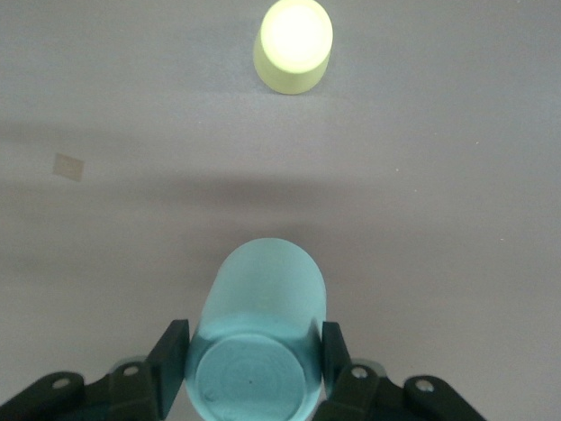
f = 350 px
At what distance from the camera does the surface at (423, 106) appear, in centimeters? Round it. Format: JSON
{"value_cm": 36}
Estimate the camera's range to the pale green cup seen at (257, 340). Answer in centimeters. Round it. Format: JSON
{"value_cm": 13}
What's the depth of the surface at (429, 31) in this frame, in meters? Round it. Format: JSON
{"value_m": 0.35}
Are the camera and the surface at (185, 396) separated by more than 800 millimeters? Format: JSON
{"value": false}
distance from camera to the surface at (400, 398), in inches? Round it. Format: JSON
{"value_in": 4}
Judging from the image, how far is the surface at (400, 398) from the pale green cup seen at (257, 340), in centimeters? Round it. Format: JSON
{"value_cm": 5}
